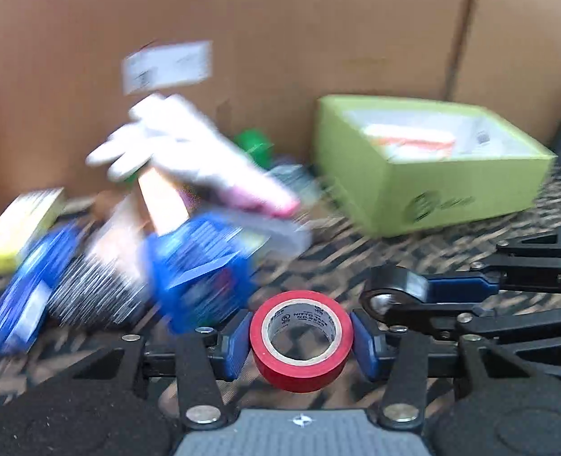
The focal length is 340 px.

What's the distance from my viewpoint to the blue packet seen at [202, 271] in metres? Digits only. 0.178
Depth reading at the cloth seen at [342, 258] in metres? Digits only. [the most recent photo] 0.293
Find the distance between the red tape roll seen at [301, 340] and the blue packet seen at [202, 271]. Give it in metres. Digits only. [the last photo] 0.087
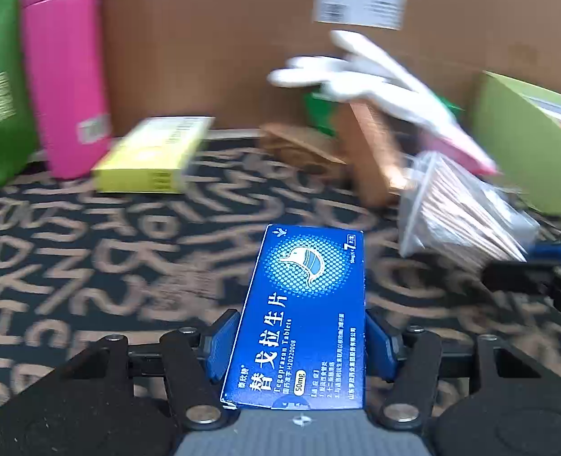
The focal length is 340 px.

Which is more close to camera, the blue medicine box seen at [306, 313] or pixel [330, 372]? pixel [330, 372]
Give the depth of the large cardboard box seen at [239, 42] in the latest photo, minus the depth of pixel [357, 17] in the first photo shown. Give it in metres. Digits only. -0.042
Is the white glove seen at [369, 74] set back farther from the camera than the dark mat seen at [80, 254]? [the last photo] yep
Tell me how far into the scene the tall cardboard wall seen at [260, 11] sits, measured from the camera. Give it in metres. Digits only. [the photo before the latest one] 0.287
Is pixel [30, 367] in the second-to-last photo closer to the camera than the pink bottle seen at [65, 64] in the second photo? yep
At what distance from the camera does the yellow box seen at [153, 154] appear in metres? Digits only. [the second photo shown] 0.244
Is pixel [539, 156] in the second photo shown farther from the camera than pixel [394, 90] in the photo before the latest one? nope
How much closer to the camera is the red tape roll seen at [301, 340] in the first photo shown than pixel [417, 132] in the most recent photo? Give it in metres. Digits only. 0.037
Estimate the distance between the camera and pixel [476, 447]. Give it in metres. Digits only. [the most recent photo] 0.042
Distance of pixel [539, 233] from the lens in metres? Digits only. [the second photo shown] 0.238
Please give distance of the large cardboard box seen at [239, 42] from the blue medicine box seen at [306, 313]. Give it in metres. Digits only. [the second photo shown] 0.255
